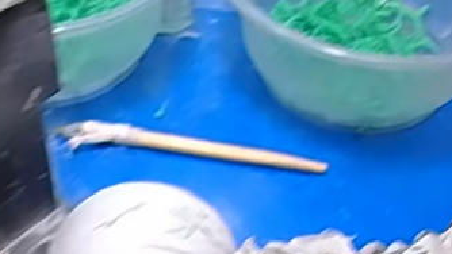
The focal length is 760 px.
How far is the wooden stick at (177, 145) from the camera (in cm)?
32.2
